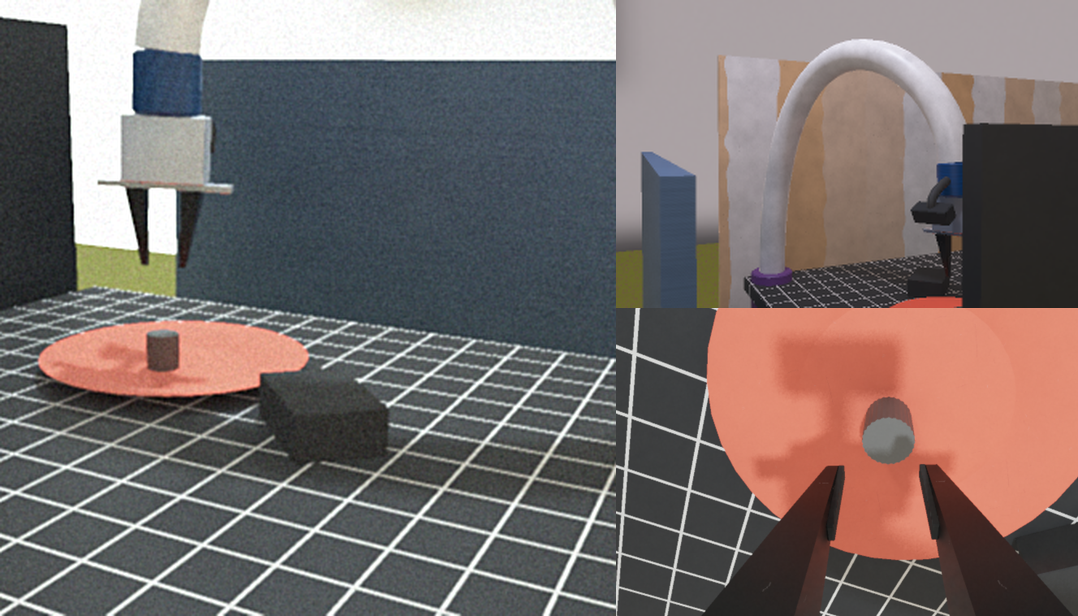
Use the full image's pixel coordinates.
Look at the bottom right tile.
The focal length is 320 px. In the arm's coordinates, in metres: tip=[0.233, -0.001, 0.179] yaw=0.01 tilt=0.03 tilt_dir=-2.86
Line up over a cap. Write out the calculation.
Cap: at (888, 431)
Spot straight below the gripper: (884, 390)
Error right in the picture ≈ 0.003 m
Error up in the picture ≈ -0.012 m
Picture right, in the arm's axes = (cos(yaw), sin(yaw)) = (cos(0.01), sin(0.01)) = (1.000, 0.010)
Picture up, in the arm's axes = (-sin(yaw), cos(yaw)) = (-0.010, 1.000)
Move = error right × picture right + error up × picture up = 0.003 × (1.000, 0.010) + (-0.012) × (-0.010, 1.000) = (0.003, -0.012) m
New position = tip + move = (0.233, -0.001) + (0.003, -0.012) = (0.236, -0.013) m
Distance to move = √(0.003² + (-0.012)²) = 0.012 m
Lined up before moving (within 0.02 m)? 0.012 < 0.02, so yes
